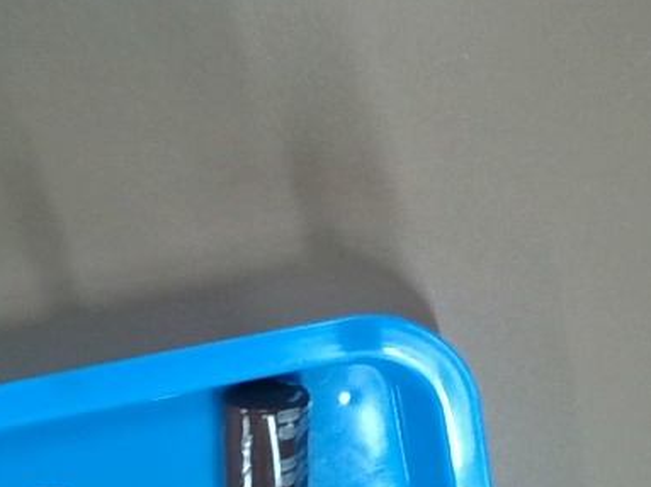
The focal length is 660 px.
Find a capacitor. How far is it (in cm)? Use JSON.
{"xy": [266, 486], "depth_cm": 21.0}
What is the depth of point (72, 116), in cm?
21.3
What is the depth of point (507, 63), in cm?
21.4
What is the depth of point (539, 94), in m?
0.217
